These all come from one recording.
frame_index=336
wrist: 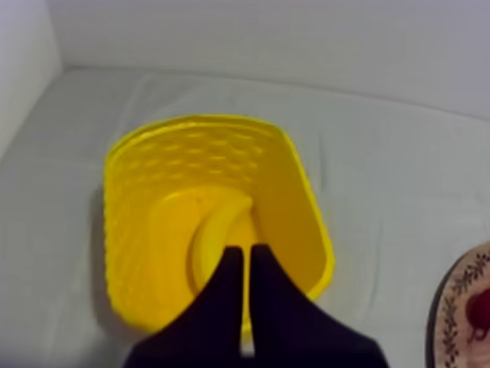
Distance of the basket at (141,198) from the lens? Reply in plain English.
443 millimeters from the camera.
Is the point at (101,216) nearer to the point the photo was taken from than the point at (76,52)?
yes
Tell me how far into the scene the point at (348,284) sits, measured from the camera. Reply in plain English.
Roughly 433 millimeters.
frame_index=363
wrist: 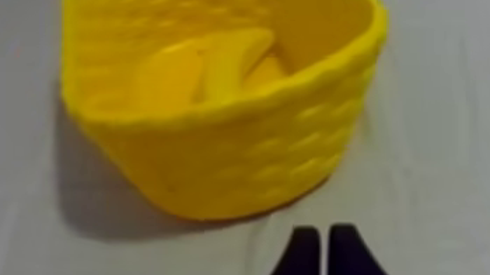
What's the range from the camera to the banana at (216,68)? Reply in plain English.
Depth: 465 millimeters.
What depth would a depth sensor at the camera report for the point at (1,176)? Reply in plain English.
The point at (1,176) sits about 423 millimeters away.
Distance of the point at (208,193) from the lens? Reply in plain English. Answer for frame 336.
I'd estimate 485 millimeters.
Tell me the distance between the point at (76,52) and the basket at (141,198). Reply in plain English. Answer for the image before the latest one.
The distance is about 372 millimeters.
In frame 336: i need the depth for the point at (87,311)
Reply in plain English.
Estimated at 391 millimeters.
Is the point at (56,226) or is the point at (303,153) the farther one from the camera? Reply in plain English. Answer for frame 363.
The point at (56,226), I'd say.
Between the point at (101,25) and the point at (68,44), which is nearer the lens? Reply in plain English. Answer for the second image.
The point at (68,44), by the look of it.
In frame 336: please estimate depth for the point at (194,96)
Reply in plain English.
Looks like 618 millimeters.
